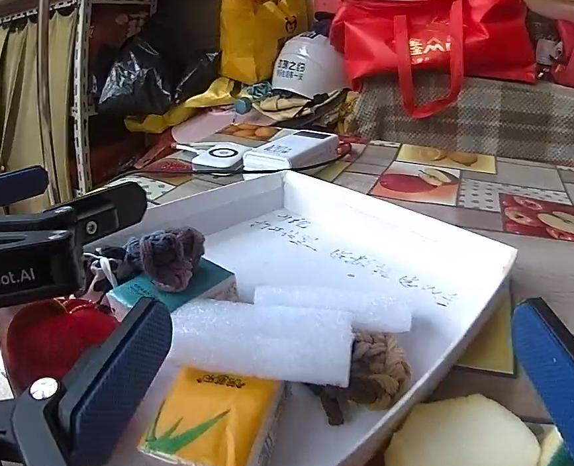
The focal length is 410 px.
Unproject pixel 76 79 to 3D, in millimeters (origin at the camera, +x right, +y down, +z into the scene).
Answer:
(-596, -396, 964)

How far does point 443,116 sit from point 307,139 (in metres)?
0.328

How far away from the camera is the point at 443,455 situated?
0.145 m

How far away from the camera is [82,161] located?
105.5cm

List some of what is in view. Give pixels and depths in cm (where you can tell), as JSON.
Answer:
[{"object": "curtained metal shelf", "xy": [35, 79]}, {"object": "foam rolls", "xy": [266, 333], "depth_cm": 18.3}, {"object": "knotted rope", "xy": [369, 369]}]

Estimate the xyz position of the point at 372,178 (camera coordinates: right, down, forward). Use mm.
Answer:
(112, -71, 526)

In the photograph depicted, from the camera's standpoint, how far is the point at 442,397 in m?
0.204

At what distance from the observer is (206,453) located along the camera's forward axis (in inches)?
5.74

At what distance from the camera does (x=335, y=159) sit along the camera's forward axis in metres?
0.577

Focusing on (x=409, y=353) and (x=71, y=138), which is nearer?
(x=409, y=353)

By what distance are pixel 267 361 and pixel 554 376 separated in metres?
0.123

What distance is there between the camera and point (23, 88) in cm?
111.1

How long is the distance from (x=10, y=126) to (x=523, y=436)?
1.591 meters

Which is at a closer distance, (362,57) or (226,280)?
(226,280)

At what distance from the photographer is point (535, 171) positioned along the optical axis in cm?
53.5

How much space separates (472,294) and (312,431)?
6.52 inches

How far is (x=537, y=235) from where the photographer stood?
14.33 inches

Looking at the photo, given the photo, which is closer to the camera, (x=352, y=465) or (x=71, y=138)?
(x=352, y=465)
